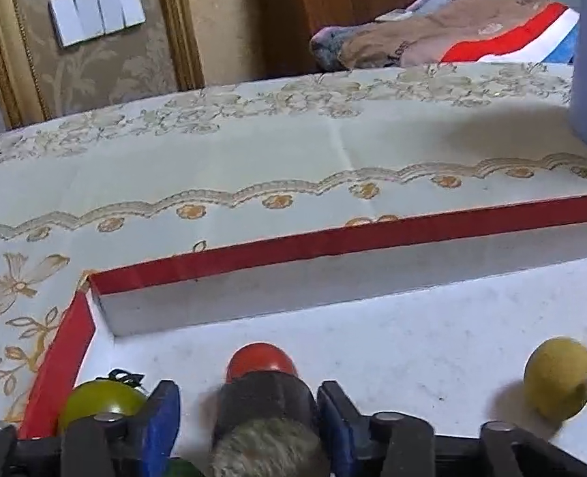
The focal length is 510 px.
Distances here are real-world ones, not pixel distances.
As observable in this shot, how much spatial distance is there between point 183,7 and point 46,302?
2.723ft

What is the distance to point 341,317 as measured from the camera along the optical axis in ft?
0.691

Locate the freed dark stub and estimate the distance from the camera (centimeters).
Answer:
(266, 441), 11.5 centimeters

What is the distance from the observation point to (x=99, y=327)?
0.196 meters

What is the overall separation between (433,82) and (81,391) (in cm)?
45.2

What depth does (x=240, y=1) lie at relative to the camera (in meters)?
1.065

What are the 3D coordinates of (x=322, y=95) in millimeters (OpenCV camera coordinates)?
(29, -135, 473)

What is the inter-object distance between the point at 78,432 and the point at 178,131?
37.4cm

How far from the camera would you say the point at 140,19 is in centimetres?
85.2

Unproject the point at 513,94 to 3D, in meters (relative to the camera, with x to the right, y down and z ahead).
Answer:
(0.215, -0.141, 0.452)

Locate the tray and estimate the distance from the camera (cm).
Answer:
(389, 236), 20.8 cm

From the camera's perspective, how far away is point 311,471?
0.115m

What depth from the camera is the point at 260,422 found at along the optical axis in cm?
11.5

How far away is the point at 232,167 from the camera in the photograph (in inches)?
14.03

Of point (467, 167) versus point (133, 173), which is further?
point (133, 173)

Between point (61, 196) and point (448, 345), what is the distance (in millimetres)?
291

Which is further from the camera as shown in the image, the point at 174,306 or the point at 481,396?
the point at 174,306

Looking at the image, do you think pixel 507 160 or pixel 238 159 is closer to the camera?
pixel 507 160

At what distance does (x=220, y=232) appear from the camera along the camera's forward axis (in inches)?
11.22
